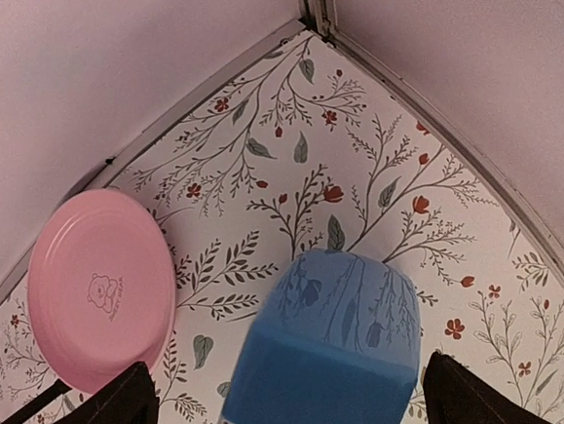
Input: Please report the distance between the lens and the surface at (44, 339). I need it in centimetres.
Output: 26.9
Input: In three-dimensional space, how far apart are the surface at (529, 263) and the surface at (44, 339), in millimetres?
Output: 471
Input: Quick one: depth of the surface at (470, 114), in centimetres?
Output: 26.2
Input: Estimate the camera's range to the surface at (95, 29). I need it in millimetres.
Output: 220
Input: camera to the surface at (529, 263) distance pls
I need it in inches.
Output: 8.9
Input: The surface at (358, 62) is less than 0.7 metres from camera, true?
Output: Yes
